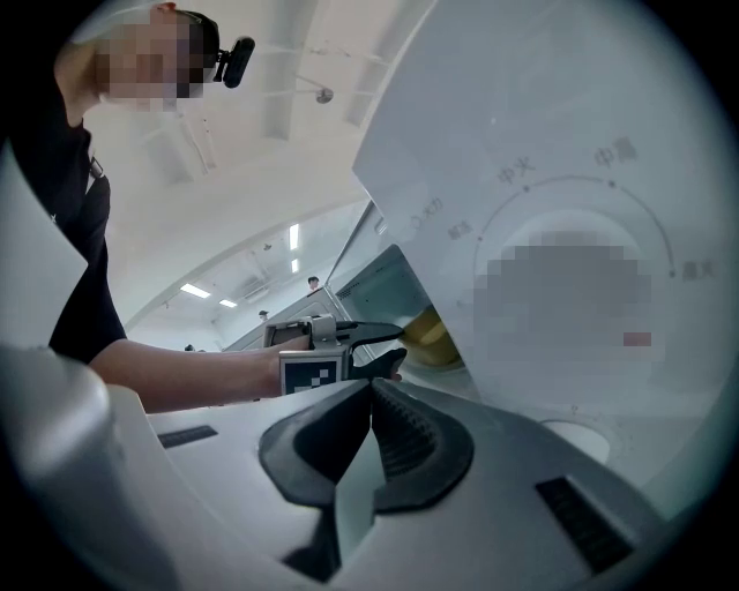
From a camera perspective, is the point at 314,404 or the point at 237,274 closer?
the point at 314,404

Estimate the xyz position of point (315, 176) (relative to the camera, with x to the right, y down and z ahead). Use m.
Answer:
(-0.826, -1.704, 2.177)

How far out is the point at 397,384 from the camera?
0.096 m

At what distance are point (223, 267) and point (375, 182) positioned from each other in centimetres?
468.2

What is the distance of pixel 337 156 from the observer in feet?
7.811

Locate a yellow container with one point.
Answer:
[430,336]

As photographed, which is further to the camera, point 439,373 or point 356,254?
point 439,373

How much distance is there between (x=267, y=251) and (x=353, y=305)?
4251 mm

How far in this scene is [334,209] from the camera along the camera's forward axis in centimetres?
239.1

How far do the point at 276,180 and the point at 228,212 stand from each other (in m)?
0.772

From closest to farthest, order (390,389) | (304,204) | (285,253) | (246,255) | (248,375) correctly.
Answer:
(390,389) < (248,375) < (304,204) < (246,255) < (285,253)

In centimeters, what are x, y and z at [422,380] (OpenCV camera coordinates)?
(7.4, 13.2, 24.4)

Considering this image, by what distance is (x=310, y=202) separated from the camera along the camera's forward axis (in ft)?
6.892

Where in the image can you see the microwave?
(542, 174)

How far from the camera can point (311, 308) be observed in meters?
0.368

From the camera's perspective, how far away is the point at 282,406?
0.066 meters

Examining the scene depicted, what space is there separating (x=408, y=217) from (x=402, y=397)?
85 mm

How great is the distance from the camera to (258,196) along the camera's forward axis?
181.2 centimetres

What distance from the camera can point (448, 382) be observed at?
204mm
